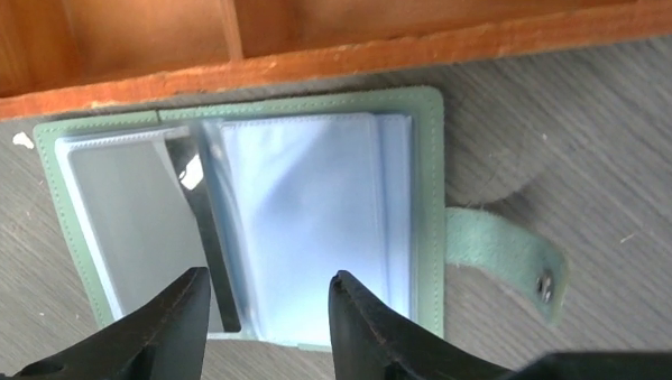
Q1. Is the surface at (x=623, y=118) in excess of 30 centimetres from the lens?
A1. no

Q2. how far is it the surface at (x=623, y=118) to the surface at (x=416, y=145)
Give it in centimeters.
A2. 5.8

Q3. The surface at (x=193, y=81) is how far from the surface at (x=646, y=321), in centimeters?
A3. 16.7

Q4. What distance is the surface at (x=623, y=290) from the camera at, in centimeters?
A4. 17.2

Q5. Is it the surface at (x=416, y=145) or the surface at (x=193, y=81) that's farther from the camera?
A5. surface at (x=416, y=145)

